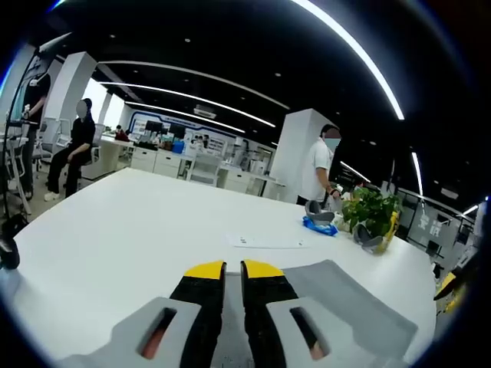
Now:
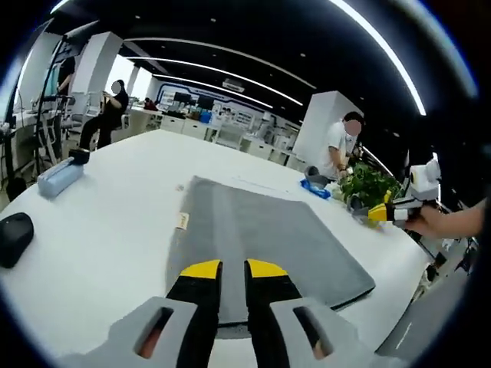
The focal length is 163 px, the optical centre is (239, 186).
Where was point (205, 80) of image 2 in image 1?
[176, 107]
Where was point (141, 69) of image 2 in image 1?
[114, 96]
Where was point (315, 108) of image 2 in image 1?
[291, 128]
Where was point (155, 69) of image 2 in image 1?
[127, 96]
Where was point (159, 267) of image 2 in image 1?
out of view
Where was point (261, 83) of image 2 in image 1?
[233, 107]
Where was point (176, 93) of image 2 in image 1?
[148, 122]
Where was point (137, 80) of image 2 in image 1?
[110, 108]
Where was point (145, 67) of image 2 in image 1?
[118, 93]
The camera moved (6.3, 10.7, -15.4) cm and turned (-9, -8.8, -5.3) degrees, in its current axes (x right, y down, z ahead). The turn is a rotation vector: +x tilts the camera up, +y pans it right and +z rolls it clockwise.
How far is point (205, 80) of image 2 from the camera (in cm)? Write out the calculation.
Same point in image 1: (176, 107)
Lens distortion: too large to triangulate
Depth ≈ 534.9 cm
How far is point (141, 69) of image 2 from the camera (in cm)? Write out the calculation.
Same point in image 1: (114, 96)
Lens distortion: too large to triangulate
Depth ≈ 422.9 cm
